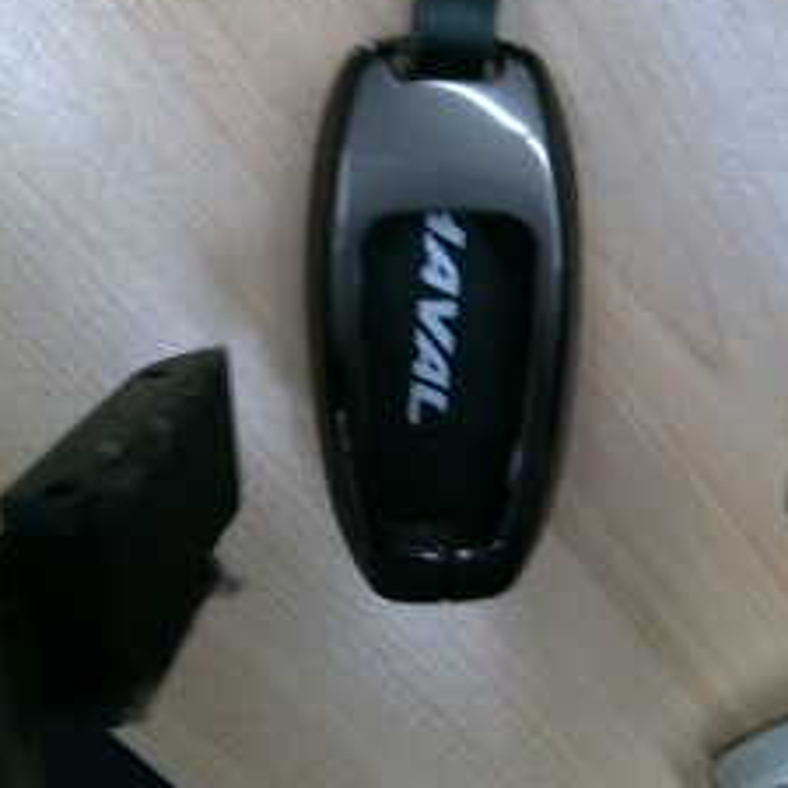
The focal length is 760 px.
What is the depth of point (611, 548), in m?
0.143
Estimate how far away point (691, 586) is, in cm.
14.7
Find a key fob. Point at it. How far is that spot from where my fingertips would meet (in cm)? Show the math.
Where the fingertips would meet: at (510, 411), depth ~ 11.2 cm
Key fob: at (443, 183), depth ~ 10.8 cm
Forward = object depth - fingertip depth = 10.8 - 11.2 = -0.4 cm
Right of the fingertips ~ -1.0 cm
Down from the fingertips ~ -3.2 cm
Total distance = sqrt(forward**2 + right**2 + down**2) = sqrt((-0.4)**2 + (-1.0)**2 + (-3.2)**2) = 3.4 cm
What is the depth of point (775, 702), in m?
0.156
